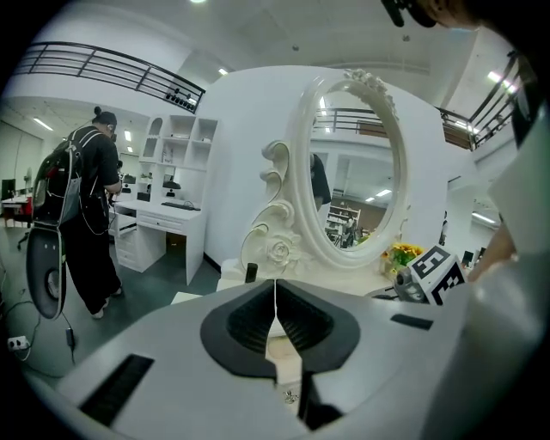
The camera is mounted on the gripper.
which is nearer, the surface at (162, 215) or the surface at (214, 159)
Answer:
the surface at (162, 215)
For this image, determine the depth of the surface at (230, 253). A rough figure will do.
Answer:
5 feet
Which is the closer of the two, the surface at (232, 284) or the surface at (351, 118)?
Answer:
the surface at (232, 284)
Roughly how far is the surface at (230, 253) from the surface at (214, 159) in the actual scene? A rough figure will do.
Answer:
4 feet
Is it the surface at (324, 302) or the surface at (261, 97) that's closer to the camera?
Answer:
the surface at (324, 302)
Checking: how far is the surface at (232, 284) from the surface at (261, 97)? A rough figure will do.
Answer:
6 feet
